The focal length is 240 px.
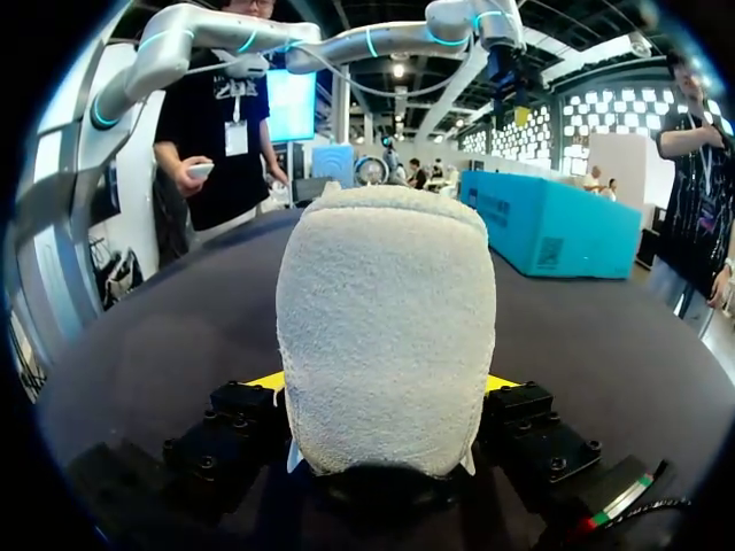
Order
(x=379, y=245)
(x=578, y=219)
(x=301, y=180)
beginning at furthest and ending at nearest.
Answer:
(x=301, y=180) → (x=578, y=219) → (x=379, y=245)

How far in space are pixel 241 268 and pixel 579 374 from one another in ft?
1.423

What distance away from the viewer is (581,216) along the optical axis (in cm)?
25.8

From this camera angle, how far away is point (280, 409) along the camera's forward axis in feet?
0.257

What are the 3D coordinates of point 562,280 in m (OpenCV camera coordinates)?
(0.271, -0.002, 0.295)

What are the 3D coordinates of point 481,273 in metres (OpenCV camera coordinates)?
(0.027, -0.002, 0.062)

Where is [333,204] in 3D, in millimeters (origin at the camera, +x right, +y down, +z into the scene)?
(-14, -22, 64)

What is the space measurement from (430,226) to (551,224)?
0.308 m

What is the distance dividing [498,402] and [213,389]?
176mm

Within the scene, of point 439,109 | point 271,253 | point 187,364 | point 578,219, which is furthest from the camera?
point 439,109

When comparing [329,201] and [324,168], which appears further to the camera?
[324,168]

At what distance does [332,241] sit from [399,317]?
2.6cm

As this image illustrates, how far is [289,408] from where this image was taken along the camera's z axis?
0.209 ft

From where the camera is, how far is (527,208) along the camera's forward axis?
0.947 ft

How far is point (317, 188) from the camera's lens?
2.600m

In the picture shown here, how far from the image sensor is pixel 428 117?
639.0 centimetres

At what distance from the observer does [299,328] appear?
0.061m

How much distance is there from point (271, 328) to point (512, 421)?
200 millimetres

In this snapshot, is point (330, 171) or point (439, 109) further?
point (439, 109)

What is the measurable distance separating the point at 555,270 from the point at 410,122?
26.918ft

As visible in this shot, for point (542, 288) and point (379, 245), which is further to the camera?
point (542, 288)

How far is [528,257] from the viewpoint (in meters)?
0.298

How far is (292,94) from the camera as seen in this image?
4.358 feet
